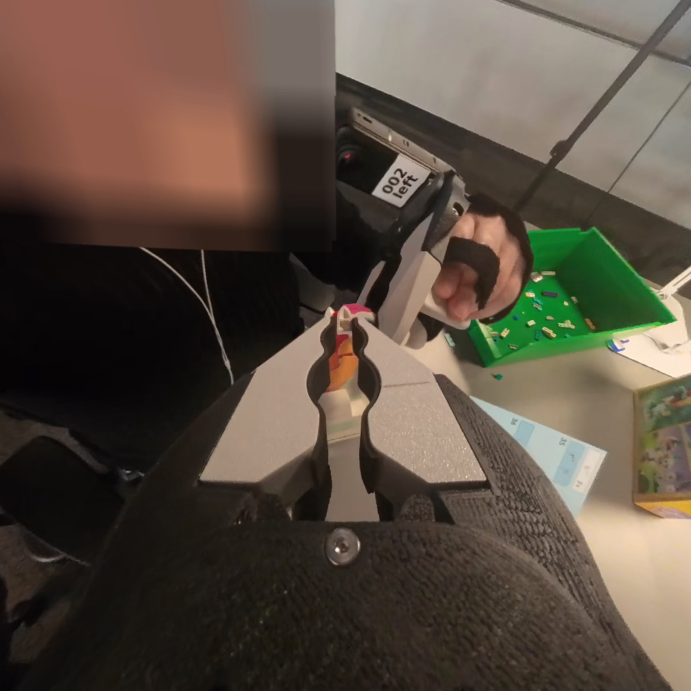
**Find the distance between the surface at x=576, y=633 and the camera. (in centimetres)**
~4.1 centimetres.

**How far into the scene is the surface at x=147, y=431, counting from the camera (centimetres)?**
~33.9 centimetres.

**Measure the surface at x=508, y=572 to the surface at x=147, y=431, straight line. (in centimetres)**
~39.5 centimetres.

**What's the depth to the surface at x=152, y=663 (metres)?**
~0.039 metres.

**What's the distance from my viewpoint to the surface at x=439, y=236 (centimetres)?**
~16.5 centimetres.

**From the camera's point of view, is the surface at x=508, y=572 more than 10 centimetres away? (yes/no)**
No.

